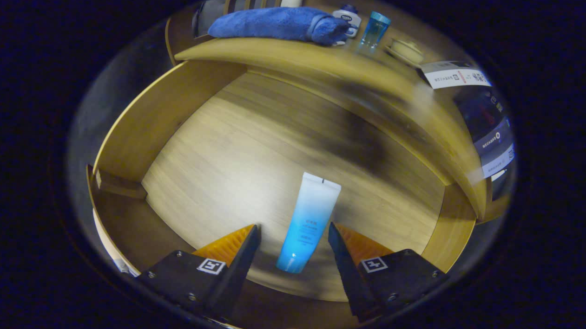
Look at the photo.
Depth estimate for the spot at pixel <279, 176>, please.
181 millimeters
which of the spot at pixel <248, 244> and the spot at pixel <408, 167> does the camera see from farther away
The spot at pixel <408, 167>
Between the spot at pixel <408, 167> and the spot at pixel <383, 223>, how far is it?
112 millimeters
Find which of the spot at pixel <222, 193> and the spot at pixel <310, 96> lies farther from the camera.
The spot at pixel <310, 96>
Is the separation between the spot at pixel <303, 143> and the camera under 90 millimeters? True or false?
False
